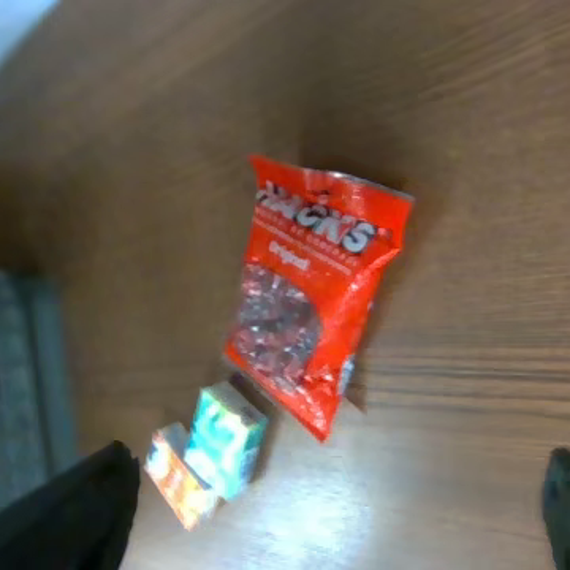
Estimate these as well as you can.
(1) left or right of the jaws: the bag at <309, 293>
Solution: Left
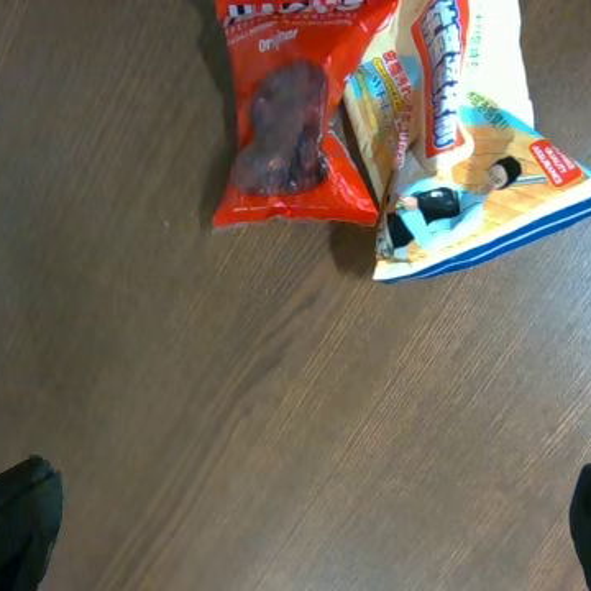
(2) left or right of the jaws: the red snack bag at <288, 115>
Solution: Left
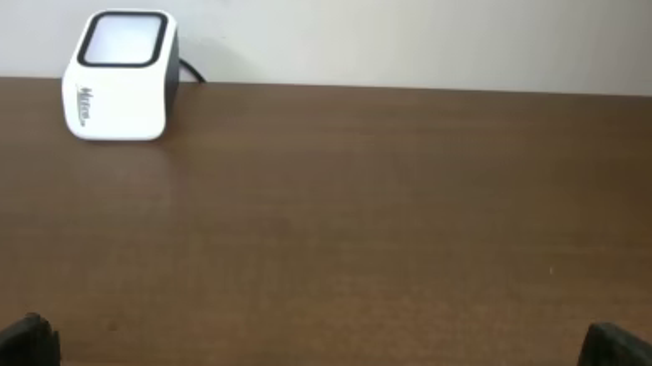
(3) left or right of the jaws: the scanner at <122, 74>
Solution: Left
